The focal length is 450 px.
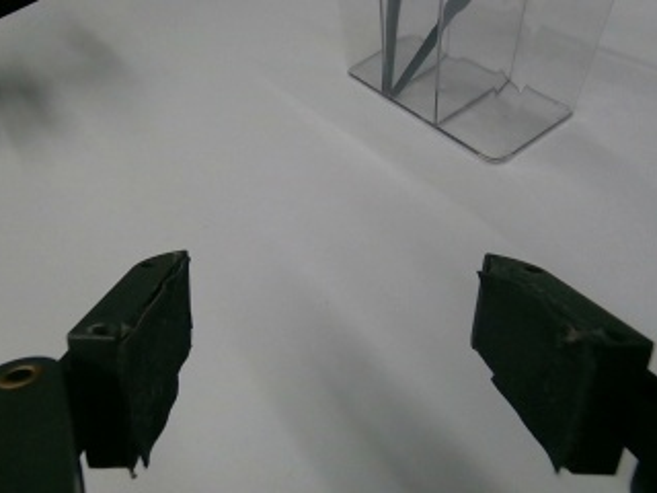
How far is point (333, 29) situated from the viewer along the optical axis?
1.107ft

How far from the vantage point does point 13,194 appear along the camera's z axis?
0.929 ft

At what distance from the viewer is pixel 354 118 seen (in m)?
0.271

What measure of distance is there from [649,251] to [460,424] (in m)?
0.109

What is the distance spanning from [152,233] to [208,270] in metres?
0.047

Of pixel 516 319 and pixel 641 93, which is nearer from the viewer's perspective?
pixel 516 319

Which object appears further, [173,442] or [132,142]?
[132,142]

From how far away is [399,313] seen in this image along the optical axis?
191 millimetres

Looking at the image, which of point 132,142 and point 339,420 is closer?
point 339,420

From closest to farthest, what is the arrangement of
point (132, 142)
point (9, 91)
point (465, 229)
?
point (465, 229) → point (132, 142) → point (9, 91)

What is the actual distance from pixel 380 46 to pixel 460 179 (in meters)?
0.135

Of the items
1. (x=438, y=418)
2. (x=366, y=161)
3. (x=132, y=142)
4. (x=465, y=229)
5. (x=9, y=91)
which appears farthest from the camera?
(x=9, y=91)

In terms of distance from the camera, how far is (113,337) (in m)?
0.063

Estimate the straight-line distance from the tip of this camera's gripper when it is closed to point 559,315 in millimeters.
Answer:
54

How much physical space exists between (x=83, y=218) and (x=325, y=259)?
0.155m

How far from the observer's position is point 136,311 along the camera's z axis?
0.071 m

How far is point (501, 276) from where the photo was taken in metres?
0.089

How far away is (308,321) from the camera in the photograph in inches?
7.64

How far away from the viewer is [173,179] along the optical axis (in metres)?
0.264

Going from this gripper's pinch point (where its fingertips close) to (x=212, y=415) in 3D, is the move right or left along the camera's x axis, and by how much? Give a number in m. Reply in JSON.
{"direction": "left", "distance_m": 0.045}

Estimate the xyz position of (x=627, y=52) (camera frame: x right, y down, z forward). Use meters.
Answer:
(0.171, -0.112, 0.272)

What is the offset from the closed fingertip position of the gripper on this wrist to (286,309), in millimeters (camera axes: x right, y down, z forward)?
(-18, 22, 87)

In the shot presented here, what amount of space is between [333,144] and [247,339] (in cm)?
12.5

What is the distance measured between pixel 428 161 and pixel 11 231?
0.831 ft

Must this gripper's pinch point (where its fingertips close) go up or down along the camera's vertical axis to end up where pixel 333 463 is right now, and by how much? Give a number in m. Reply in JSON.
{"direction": "down", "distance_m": 0.071}

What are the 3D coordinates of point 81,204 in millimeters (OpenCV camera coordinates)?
(-154, -26, 265)

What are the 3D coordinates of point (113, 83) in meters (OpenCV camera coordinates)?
(-0.175, -0.133, 0.348)
